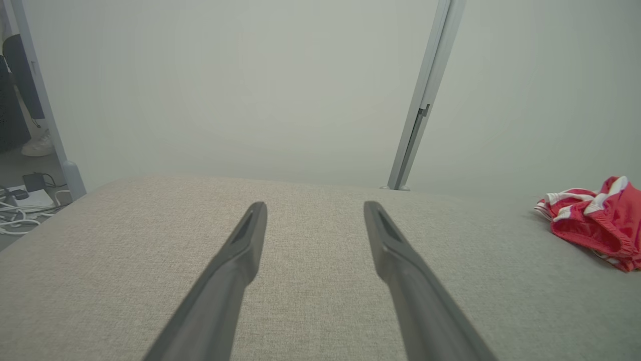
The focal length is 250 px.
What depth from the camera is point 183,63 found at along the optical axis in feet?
1.910

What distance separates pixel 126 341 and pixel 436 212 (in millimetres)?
415

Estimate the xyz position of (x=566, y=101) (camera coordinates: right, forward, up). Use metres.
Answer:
(0.742, 0.714, 0.269)

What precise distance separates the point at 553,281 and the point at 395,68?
563 mm

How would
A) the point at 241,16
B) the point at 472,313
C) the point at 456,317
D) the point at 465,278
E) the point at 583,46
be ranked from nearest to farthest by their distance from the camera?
the point at 456,317, the point at 472,313, the point at 465,278, the point at 241,16, the point at 583,46

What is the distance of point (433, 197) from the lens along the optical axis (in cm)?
47.0

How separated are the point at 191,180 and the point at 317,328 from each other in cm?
34.0

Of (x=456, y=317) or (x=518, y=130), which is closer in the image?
(x=456, y=317)

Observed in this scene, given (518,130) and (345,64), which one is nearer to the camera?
(345,64)

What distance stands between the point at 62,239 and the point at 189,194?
0.152 meters

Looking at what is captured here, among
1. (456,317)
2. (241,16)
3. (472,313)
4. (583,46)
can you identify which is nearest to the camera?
(456,317)

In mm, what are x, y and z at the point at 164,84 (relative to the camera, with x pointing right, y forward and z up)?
(-391, 603, 263)

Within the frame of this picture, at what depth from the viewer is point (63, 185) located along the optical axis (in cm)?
102.7

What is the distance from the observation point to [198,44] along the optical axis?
564 millimetres

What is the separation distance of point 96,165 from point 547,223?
3.625 feet

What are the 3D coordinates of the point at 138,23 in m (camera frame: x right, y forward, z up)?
(-0.402, 0.522, 0.366)

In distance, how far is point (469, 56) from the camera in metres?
0.650

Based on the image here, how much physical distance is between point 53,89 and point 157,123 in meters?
0.257

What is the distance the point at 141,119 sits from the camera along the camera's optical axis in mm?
641

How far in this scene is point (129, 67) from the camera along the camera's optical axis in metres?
0.574

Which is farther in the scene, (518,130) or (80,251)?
(518,130)

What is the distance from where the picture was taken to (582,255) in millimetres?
349

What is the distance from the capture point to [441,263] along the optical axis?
28.9cm
